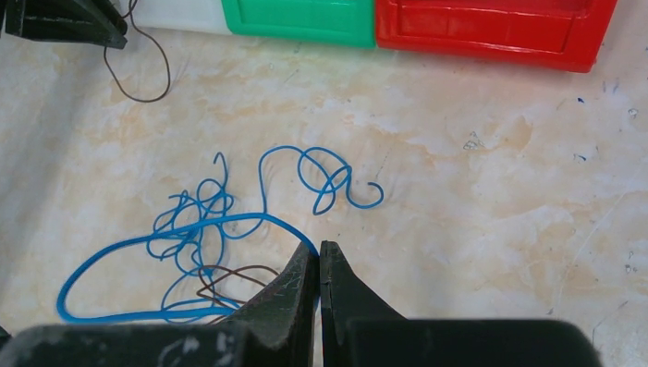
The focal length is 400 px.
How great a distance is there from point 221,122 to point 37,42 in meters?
0.313

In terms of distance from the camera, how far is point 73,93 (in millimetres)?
416

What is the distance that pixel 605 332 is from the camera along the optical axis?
188mm

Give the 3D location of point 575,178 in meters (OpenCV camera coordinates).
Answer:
(0.136, -0.002, 0.212)

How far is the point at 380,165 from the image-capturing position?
26.0 centimetres

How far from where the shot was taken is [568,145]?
8.59 inches

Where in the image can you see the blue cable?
[202,223]

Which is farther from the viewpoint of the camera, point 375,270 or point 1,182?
point 1,182

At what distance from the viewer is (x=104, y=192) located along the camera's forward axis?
14.05 inches

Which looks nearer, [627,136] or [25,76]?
[627,136]

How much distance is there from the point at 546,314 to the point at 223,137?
9.86 inches

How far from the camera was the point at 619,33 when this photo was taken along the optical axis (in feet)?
0.734

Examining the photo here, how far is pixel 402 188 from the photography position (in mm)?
250

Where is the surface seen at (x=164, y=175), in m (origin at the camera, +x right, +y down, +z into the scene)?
(-0.133, -0.007, 0.334)

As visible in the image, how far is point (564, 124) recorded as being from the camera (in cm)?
22.2

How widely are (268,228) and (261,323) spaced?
208 millimetres

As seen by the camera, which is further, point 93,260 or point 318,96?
point 93,260

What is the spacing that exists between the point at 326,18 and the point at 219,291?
0.199 metres
